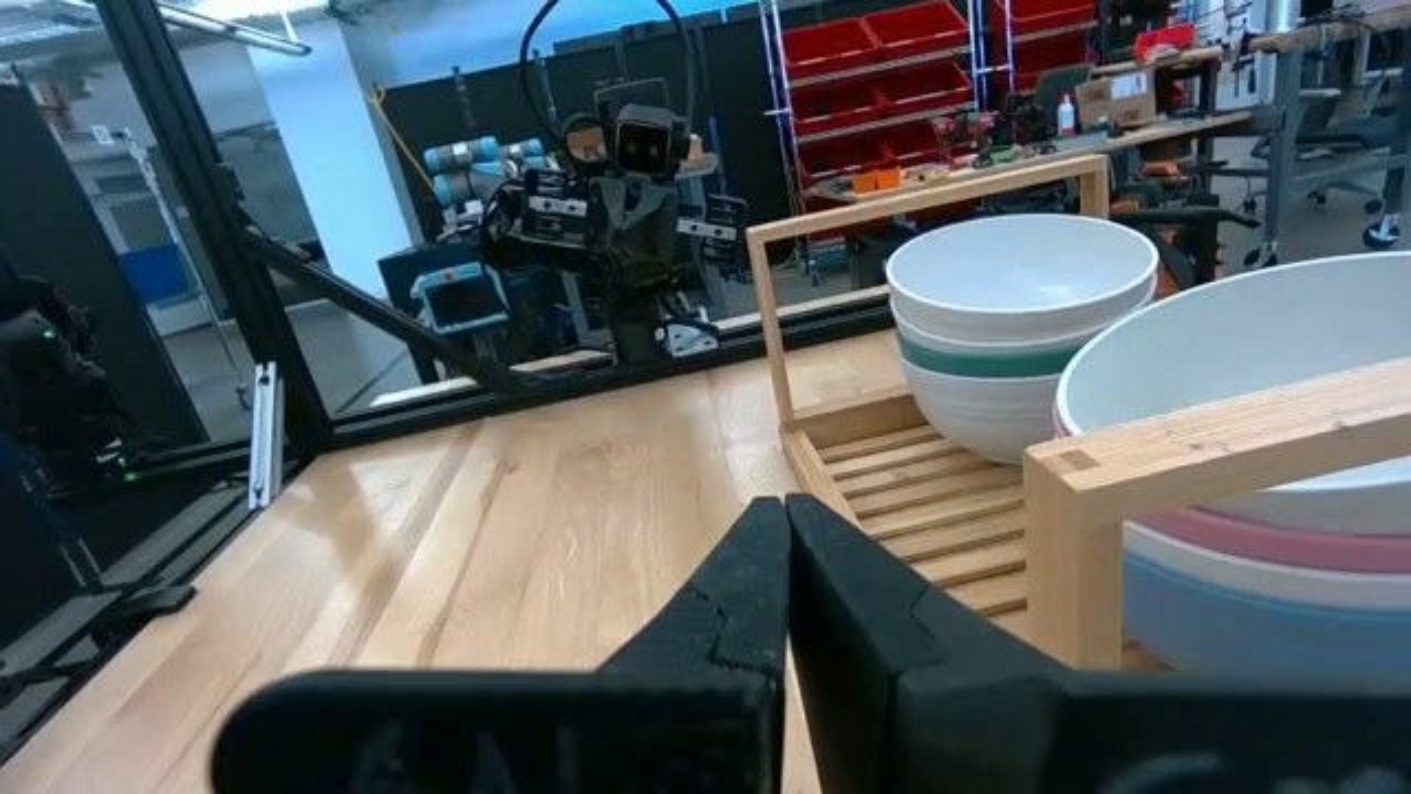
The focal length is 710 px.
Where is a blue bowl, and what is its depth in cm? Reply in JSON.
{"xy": [1218, 629], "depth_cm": 22.8}
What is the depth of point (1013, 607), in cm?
33.4
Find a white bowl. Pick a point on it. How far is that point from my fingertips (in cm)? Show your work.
Where the fingertips would meet: pixel (778, 521), depth ≈ 10.9 cm
White bowl: pixel (1002, 279), depth ≈ 46.2 cm
Forward = object depth - fingertip depth = 46.2 - 10.9 = 35.3 cm
Right of the fingertips ≈ 18.1 cm
Down from the fingertips ≈ -9.7 cm
Distance = √(forward² + right² + down²) = √(35.3² + 18.1² + (-9.7)²) = 40.8 cm
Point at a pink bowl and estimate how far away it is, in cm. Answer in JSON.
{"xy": [1257, 541], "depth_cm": 20.8}
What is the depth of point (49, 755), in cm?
37.3
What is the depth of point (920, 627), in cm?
6.4
